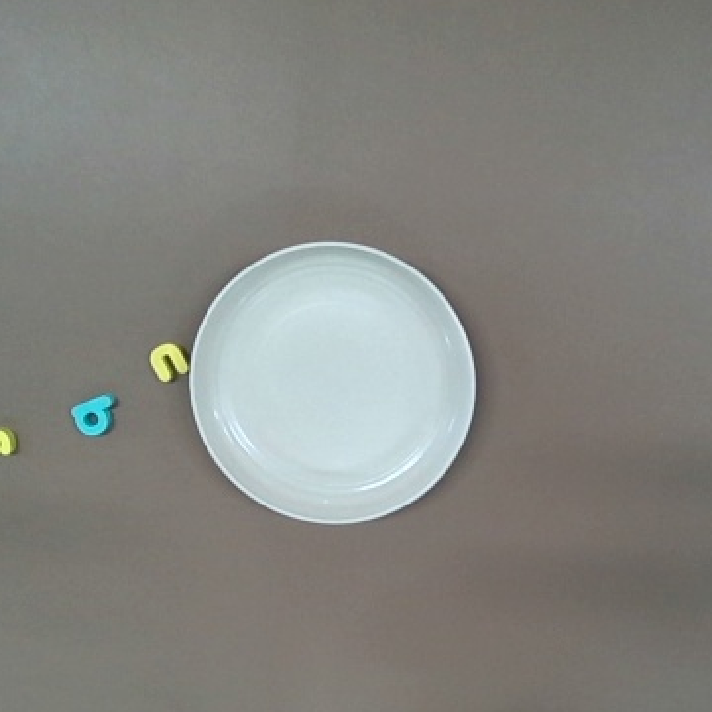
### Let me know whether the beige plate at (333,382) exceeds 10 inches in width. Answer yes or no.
no

